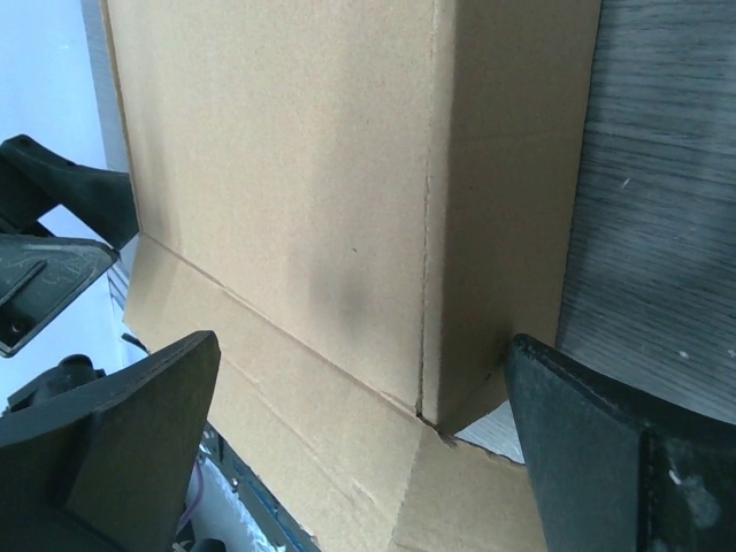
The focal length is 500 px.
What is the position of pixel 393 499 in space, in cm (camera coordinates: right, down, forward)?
(0.7, 6.2, 13.7)

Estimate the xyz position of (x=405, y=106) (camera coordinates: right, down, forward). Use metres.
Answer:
(0.008, -0.038, 0.113)

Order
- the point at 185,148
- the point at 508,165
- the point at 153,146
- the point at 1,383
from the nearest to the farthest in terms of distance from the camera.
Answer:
1. the point at 508,165
2. the point at 185,148
3. the point at 153,146
4. the point at 1,383

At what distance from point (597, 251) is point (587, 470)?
78 millimetres

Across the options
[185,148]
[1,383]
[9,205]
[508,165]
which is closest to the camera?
[508,165]

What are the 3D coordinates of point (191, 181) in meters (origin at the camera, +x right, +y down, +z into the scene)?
(-0.082, -0.044, 0.232)

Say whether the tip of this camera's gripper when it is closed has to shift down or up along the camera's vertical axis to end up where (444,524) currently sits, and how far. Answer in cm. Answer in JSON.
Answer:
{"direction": "down", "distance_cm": 4.6}

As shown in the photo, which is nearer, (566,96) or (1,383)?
(566,96)

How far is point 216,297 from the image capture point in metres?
0.230

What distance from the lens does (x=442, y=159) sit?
0.110 m

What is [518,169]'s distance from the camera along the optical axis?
126mm

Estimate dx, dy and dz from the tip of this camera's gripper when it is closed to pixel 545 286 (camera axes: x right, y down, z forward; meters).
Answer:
(0.057, -0.017, 0.001)

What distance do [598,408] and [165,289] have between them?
0.815ft

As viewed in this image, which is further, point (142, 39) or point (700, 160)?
point (142, 39)

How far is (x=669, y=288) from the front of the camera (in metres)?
0.137

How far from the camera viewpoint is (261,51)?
0.515ft

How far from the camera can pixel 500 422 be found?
196mm

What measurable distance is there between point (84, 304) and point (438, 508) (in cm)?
76.3

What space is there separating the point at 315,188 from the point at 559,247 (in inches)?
2.97

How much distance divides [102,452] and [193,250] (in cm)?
17.4

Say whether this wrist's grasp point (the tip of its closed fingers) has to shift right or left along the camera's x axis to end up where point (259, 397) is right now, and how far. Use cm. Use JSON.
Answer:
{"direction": "left", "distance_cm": 3.9}

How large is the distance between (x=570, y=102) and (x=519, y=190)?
30 millimetres

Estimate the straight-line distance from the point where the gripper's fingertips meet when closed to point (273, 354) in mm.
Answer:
54

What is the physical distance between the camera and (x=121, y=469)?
91 millimetres

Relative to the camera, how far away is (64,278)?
262mm

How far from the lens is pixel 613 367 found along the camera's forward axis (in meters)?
0.155

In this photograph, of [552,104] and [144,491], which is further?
[552,104]
